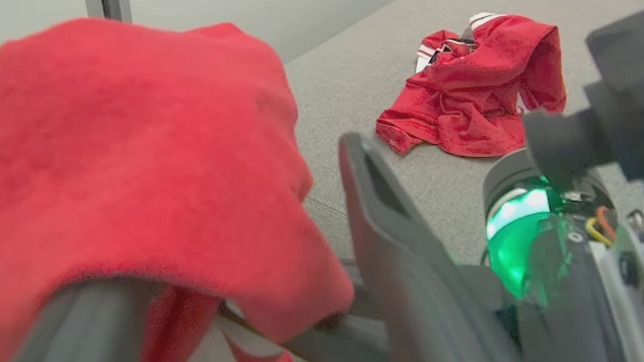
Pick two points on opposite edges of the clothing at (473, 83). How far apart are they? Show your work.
Real size ≈ 15.6 cm
Edges: (407, 81), (565, 88)
Size in pixels = √((565 - 407)² + (88 - 81)²) = 158 px
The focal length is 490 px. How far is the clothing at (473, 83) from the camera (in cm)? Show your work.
Distance from the camera = focal length × real size / size in pixels = 490 × 15.6 / 158 = 48.4 cm
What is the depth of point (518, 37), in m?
0.462
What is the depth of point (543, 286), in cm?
14.2
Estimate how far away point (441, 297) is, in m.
0.069
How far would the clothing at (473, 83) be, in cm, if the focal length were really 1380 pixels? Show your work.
Distance from the camera = focal length × real size / size in pixels = 1380 × 15.6 / 158 = 136.3 cm
